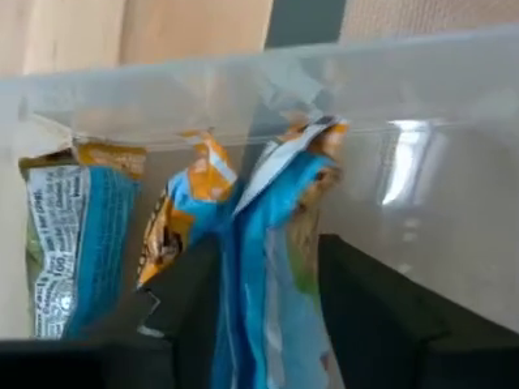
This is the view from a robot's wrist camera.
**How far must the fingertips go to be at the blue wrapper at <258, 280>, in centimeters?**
0.8

